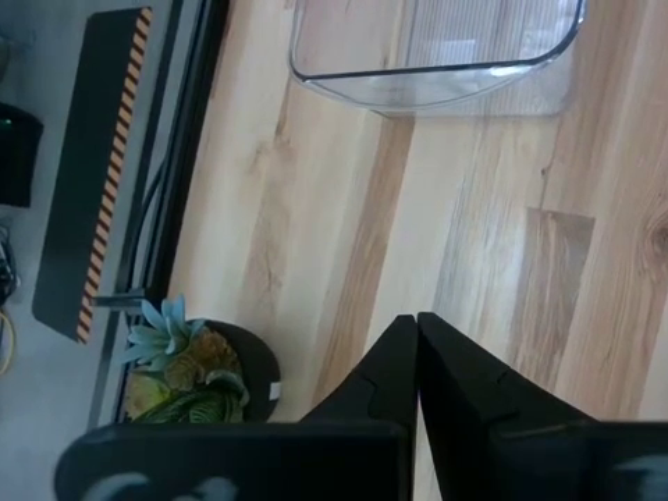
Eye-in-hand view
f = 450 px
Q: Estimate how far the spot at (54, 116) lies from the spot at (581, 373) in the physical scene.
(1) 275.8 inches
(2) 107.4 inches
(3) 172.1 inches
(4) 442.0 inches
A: 2
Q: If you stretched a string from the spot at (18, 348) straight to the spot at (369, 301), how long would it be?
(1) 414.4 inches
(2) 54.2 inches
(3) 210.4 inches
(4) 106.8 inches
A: 4
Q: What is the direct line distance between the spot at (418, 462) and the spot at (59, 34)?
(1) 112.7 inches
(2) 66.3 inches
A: 1
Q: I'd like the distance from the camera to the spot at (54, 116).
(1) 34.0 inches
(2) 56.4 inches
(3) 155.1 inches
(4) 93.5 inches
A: 4
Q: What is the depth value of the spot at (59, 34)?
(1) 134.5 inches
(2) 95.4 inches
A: 2
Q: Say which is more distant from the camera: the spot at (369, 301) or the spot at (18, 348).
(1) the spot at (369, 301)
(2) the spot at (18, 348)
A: 2
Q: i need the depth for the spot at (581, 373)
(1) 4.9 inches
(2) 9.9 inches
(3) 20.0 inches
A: 2
